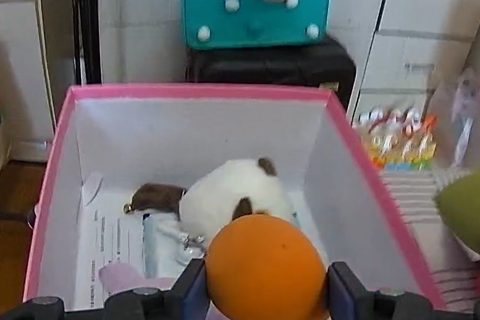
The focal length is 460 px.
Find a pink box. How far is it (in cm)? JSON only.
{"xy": [194, 91], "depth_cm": 32.3}
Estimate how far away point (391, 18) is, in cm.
111.1
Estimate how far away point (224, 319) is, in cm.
25.7
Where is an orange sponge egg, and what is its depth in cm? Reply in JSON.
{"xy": [265, 270], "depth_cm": 12.8}
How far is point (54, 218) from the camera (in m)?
0.242
